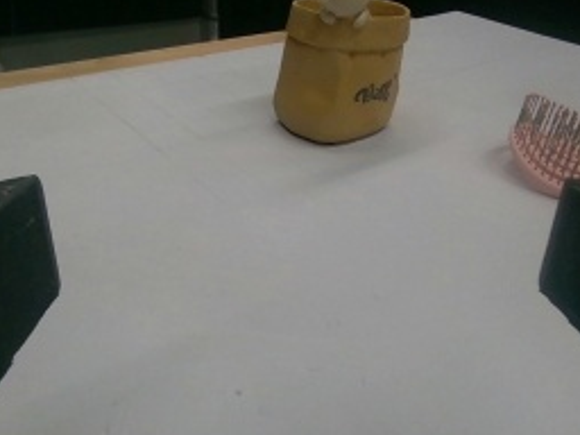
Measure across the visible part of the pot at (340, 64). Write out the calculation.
Actual size ~ 7.4 cm
Opposite edges: (327, 144), (348, 21)
Apparent size = sqrt((348 - 327)**2 + (144 - 21)**2) = 125 px
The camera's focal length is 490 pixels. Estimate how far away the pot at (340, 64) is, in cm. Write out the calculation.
Depth = focal length * actual size / apparent size = 490 * 7.4 / 125 = 29.0 cm
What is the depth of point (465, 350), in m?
0.18
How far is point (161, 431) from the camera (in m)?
0.15
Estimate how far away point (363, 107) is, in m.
0.31
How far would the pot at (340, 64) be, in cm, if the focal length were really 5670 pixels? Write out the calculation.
Depth = focal length * actual size / apparent size = 5670 * 7.4 / 125 = 335.7 cm
